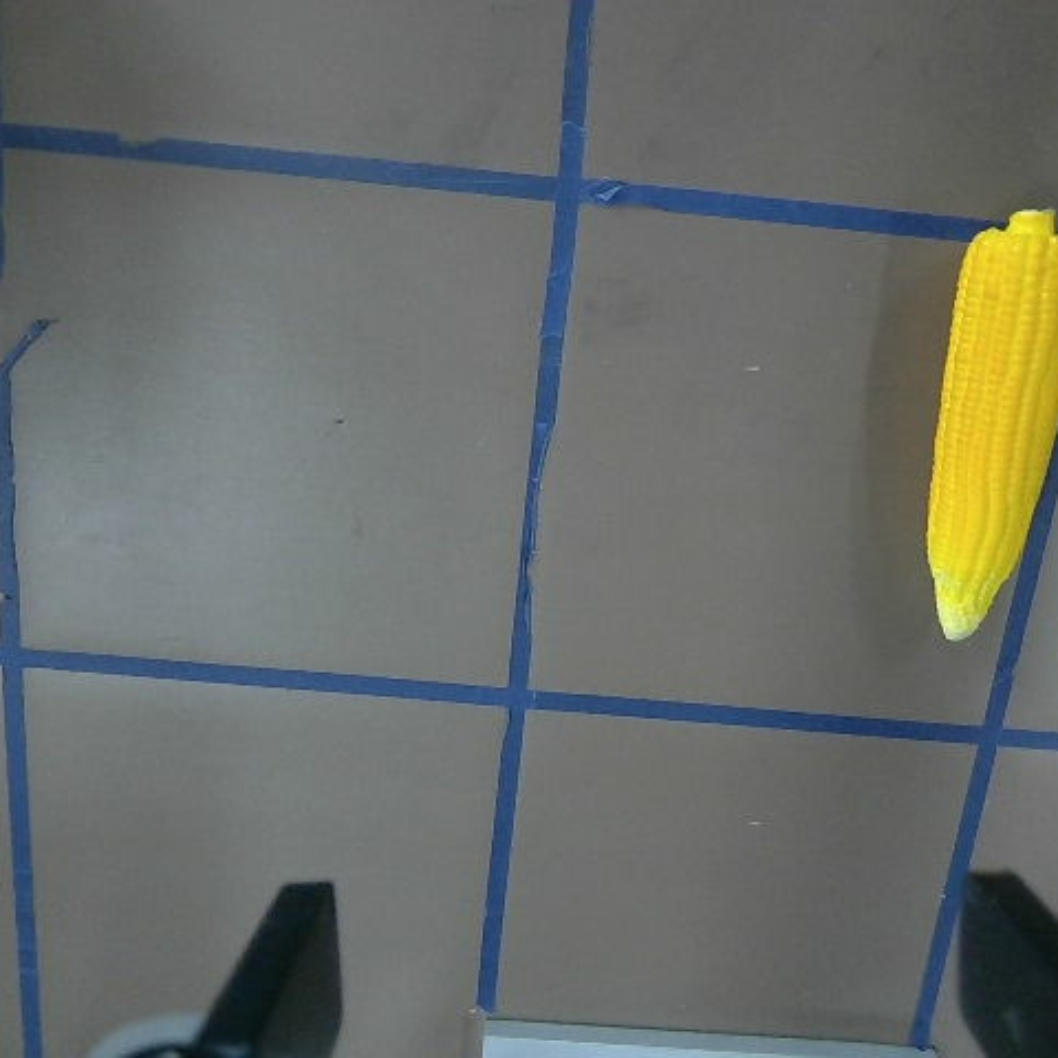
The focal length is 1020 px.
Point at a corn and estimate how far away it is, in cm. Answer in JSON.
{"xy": [1019, 298], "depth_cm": 40.5}
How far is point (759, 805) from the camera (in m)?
0.52
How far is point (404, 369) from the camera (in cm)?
45.4
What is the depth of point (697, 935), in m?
0.54
